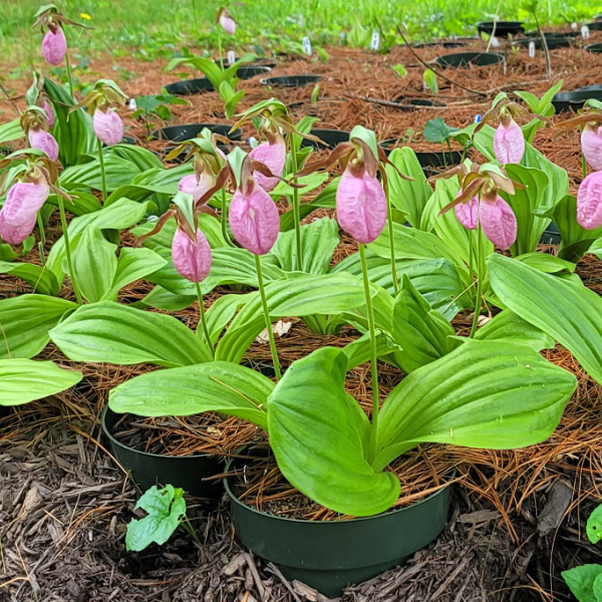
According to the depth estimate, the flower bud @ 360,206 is 792 millimeters from the camera.
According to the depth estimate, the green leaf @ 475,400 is 923 millimeters from the camera.
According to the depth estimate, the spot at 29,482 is 1067 millimeters from the camera.
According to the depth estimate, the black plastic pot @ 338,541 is 905 millimeters from the camera.
